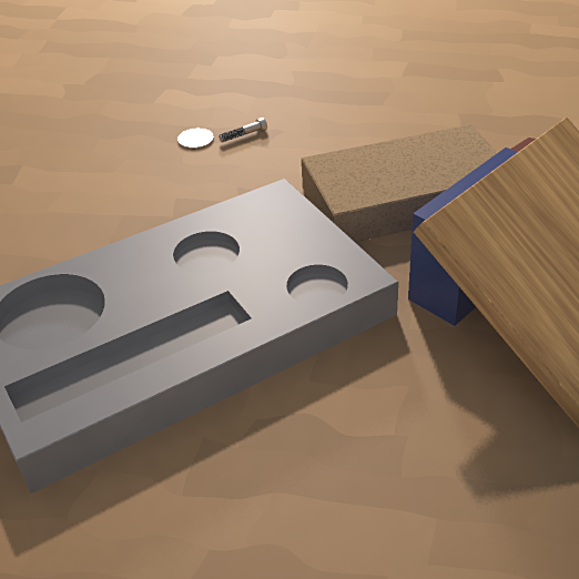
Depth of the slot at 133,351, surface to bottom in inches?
0.3 inches
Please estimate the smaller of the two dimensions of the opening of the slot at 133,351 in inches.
1.0 inches
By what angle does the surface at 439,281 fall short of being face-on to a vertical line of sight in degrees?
90°
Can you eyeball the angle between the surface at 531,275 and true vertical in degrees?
59°
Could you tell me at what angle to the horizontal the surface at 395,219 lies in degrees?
90°
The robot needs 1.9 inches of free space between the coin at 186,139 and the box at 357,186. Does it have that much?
Yes
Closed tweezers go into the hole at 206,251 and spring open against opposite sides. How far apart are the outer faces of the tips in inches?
1.4 inches
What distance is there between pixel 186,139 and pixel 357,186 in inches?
5.8 inches
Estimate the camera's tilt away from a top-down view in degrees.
48°
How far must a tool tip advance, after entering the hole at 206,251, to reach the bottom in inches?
0.2 inches
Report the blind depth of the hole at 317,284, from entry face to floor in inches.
0.2 inches
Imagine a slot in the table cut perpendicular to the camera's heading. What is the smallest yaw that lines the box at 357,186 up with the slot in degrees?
16°
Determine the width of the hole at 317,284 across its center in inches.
1.2 inches
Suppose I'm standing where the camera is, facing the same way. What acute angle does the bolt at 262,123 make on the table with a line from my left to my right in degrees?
31°
